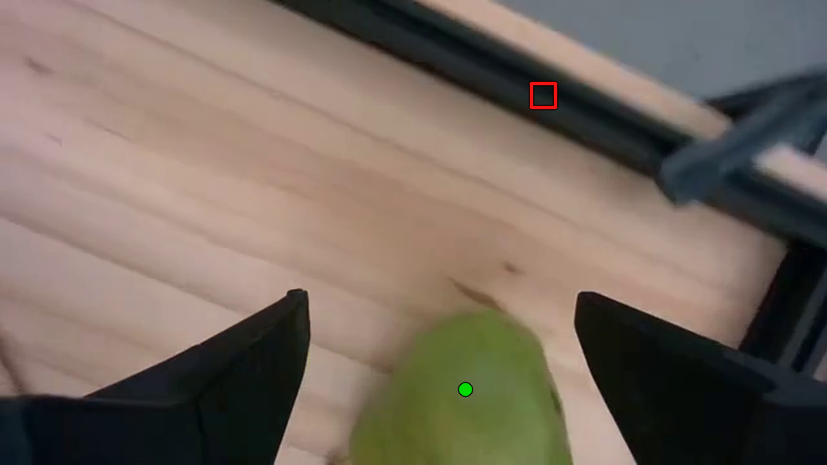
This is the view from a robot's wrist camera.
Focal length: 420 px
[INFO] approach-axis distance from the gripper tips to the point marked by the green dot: 4.2 cm
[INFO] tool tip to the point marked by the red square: 11.2 cm
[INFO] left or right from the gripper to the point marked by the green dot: Right
